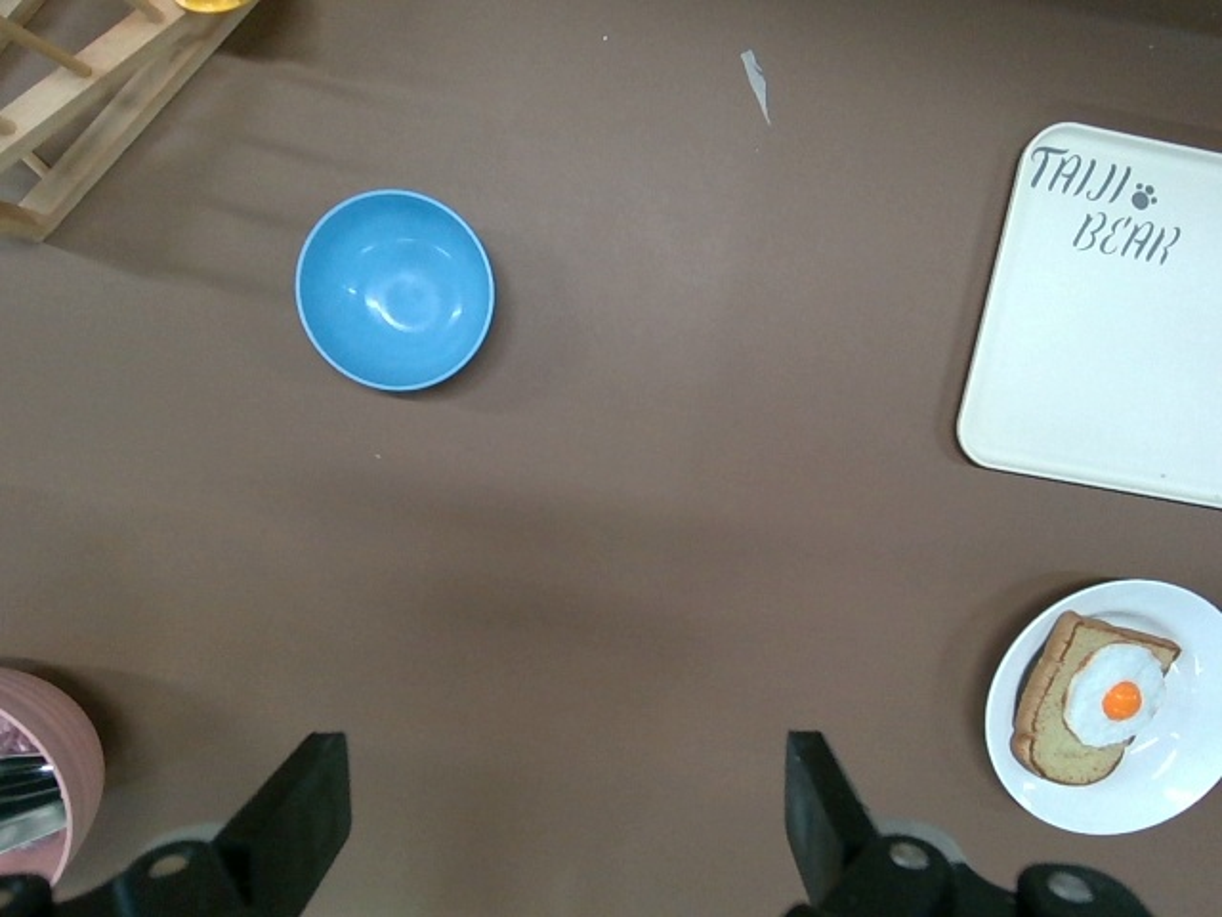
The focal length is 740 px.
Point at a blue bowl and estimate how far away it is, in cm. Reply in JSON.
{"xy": [396, 291], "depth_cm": 53.7}
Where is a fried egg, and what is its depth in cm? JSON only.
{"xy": [1114, 696], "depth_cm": 58.1}
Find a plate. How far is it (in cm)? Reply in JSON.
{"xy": [1169, 768], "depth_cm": 61.0}
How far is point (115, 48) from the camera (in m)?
0.462
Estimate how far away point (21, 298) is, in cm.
53.9
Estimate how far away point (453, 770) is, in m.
0.608
